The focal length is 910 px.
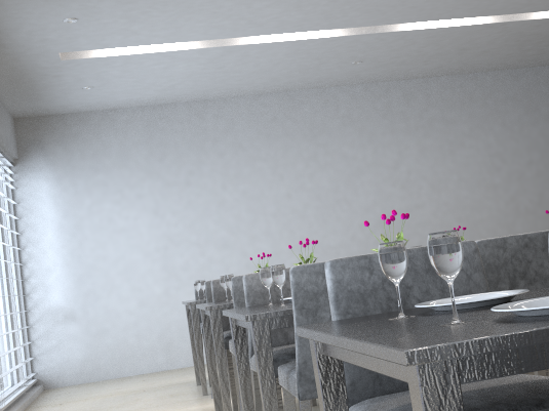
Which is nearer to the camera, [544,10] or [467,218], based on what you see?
[544,10]

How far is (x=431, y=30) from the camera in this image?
7.20 m

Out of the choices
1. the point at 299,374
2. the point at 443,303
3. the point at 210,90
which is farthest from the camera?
the point at 210,90

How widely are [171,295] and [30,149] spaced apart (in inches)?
74.4

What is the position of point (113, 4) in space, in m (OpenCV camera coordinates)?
(-0.98, -1.23, 5.56)

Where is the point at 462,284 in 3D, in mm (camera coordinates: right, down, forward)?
(431, 181, 2069)

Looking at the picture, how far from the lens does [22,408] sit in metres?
6.82

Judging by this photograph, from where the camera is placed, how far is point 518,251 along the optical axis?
107 inches

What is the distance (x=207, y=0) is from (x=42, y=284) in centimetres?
379

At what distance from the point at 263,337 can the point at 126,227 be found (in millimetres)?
5970

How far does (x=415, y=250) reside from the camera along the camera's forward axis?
2072 mm

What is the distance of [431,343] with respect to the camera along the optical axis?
1.11m

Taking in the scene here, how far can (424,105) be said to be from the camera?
9123 millimetres

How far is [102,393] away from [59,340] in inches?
49.1

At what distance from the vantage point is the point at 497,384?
1.81m

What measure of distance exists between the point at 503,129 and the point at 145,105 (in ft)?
11.9

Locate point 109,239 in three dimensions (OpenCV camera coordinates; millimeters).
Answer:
(-1533, 313, 8553)

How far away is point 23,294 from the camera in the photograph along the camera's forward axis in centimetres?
840

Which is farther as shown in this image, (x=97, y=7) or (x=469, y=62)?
(x=469, y=62)

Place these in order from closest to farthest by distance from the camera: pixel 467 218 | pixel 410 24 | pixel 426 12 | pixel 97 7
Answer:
pixel 97 7
pixel 426 12
pixel 410 24
pixel 467 218

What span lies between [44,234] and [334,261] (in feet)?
22.4

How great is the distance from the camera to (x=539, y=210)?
30.2 feet

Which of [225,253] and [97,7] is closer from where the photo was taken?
[97,7]
